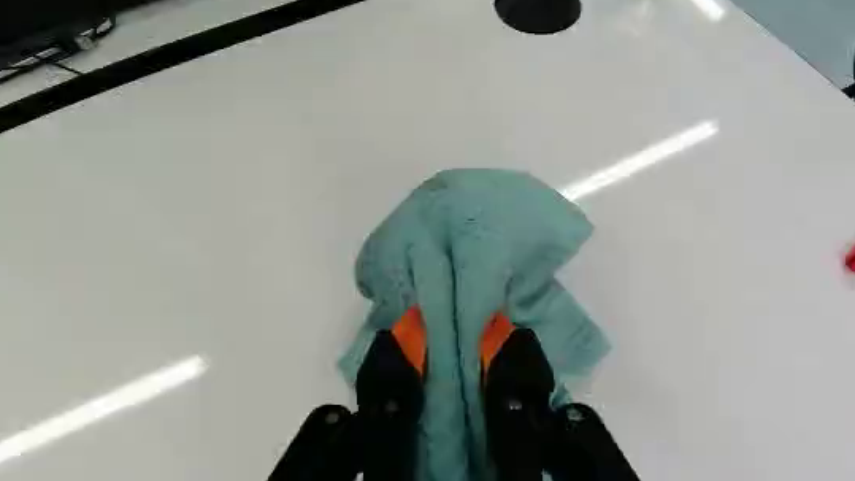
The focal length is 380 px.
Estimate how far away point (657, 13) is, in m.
0.40
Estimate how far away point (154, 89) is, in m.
0.35
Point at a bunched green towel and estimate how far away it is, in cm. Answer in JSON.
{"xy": [481, 242], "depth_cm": 14.7}
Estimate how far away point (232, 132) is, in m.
0.33
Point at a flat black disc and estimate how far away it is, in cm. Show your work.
Location: (540, 5)
Endpoints: (494, 6), (581, 6)
Size in pixels = 581 − 494 = 87 px
Real size ≈ 9.2 cm
Distance from the camera = focal length × real size ÷ size in pixels = 380 × 9.2 ÷ 87 = 40.2 cm
